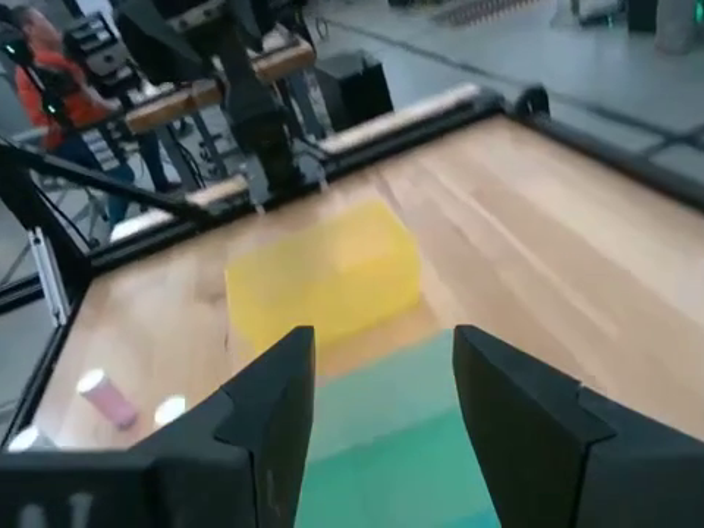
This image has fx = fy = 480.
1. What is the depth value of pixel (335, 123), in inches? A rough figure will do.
That's 115 in.
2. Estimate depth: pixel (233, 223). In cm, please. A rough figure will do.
Roughly 77 cm.
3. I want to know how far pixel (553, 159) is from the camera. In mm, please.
599 mm.
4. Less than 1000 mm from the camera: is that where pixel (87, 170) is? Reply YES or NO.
YES.
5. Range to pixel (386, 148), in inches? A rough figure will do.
Somewhere near 31 in.
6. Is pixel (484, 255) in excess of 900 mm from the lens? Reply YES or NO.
NO.
